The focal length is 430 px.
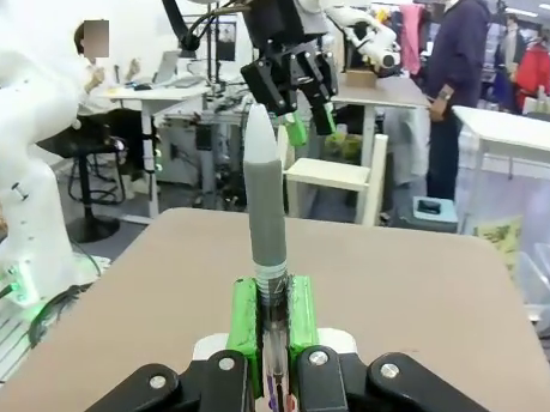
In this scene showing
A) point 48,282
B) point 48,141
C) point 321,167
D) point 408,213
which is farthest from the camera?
point 48,141

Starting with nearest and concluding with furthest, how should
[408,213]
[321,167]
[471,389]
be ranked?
[471,389] → [321,167] → [408,213]

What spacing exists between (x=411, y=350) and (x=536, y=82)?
5.124 metres

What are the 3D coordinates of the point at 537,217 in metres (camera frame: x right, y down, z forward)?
(1.945, 0.080, 2.825)

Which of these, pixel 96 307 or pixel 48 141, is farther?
pixel 48 141

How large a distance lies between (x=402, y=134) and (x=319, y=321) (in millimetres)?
2748

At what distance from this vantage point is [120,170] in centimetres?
271.6

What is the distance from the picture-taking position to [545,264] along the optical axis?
200.0 cm

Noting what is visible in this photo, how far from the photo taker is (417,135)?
2.997m

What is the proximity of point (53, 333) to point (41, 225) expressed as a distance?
0.912 ft

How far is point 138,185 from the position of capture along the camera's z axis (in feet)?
9.519

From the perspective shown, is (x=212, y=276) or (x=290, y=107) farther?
(x=212, y=276)

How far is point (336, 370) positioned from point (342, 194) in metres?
2.657

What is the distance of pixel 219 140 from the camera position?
2.417 metres

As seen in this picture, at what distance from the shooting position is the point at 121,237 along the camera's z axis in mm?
2376

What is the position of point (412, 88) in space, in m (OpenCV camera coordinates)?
(0.819, -0.701, 2.438)

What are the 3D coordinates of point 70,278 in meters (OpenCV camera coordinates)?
(-0.377, 0.133, 0.735)

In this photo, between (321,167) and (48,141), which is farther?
(48,141)

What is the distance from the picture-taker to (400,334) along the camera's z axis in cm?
48.2

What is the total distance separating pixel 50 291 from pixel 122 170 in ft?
6.964

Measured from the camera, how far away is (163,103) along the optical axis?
236.2 cm

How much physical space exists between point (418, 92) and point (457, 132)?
1.121 ft

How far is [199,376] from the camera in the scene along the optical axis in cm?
9.7
